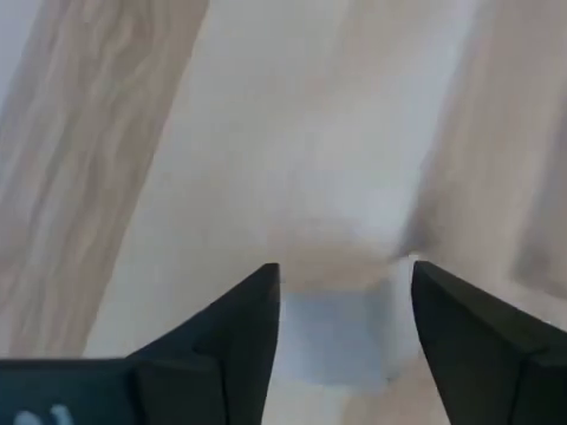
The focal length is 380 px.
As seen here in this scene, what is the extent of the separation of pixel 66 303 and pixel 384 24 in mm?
124

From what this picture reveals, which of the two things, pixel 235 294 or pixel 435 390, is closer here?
pixel 235 294

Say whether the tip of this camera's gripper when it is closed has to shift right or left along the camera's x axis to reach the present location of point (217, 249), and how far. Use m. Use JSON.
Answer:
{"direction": "left", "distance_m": 0.037}

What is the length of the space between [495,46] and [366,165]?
0.192ft

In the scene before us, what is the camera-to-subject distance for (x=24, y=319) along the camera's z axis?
0.11 m

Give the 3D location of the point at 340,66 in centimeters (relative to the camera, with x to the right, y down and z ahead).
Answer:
(1.8, -4.4, 11.5)

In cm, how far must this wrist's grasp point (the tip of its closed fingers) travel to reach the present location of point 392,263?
1.8

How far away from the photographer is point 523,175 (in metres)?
0.12

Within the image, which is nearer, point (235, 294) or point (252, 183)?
point (235, 294)

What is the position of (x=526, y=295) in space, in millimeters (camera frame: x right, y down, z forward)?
(80, 27, 119)

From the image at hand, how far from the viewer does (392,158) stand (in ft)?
0.38

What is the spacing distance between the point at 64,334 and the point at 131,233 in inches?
1.32

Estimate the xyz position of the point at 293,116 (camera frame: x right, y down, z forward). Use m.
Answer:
(0.003, -0.029, 0.115)

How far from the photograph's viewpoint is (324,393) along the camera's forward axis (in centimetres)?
11.4

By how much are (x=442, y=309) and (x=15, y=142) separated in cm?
11.9

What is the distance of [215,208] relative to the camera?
0.372ft

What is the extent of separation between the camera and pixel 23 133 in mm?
110

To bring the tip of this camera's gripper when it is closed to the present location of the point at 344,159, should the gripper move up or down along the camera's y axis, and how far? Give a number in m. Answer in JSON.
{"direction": "up", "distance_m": 0.035}

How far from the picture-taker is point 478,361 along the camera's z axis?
6.8 cm

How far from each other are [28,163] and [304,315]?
8.9 cm

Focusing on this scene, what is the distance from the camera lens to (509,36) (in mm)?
119

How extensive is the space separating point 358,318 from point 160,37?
3.99 inches

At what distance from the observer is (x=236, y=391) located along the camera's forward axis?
66 mm

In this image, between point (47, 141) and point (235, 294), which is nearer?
point (235, 294)

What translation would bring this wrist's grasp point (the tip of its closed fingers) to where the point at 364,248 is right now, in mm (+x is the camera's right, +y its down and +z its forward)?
(7, -8, 8)
